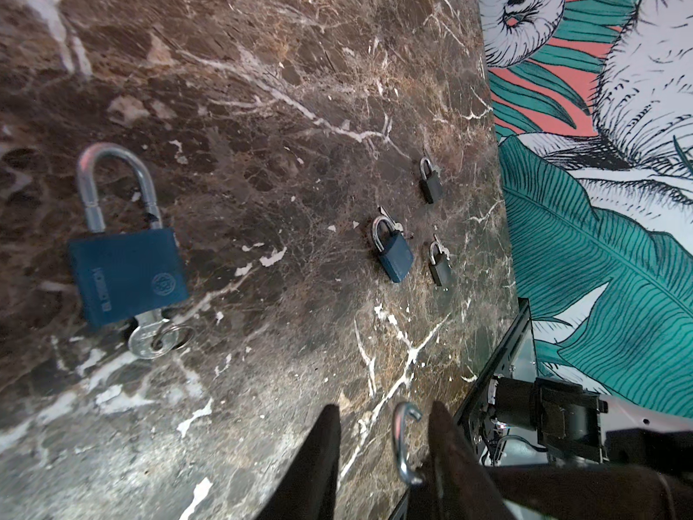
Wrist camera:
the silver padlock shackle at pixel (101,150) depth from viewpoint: 122mm.
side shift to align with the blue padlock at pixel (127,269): Left by 111mm.
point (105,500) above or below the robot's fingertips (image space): Below.
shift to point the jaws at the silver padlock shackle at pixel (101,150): Left by 115mm and up by 68mm.
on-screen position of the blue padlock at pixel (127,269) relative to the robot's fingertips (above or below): Above.
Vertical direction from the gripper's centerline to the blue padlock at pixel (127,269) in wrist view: Up.
